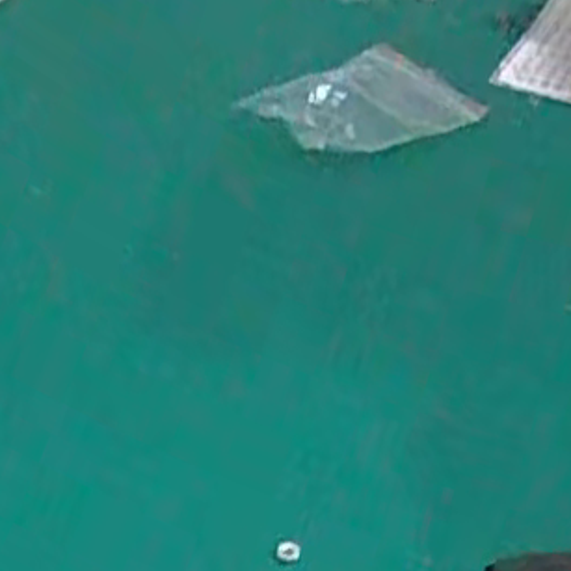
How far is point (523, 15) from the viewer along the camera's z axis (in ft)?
2.356

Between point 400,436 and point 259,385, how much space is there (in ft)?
0.272

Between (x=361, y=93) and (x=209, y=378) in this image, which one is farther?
(x=209, y=378)

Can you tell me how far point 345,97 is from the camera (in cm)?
58.4

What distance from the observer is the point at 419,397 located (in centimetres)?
63.3

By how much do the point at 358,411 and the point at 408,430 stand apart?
0.029 metres

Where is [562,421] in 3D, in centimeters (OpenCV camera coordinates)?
(14.6, 7.2, 62.0)

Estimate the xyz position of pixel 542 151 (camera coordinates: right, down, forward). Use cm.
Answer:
(12.9, -6.7, 59.8)

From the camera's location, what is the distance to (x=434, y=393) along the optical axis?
629mm

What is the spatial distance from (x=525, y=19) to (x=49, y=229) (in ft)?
1.022

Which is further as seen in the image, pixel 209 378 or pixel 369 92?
pixel 209 378

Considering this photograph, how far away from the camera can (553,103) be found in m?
0.637

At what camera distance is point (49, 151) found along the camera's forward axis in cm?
61.2

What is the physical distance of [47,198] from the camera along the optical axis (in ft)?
2.032

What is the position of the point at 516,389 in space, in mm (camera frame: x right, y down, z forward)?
(120, 54, 612)

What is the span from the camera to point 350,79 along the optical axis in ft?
1.976

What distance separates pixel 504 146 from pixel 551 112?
0.191 ft

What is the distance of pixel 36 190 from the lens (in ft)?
2.026

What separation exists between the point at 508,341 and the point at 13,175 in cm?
26.9

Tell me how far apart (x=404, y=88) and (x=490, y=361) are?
147mm
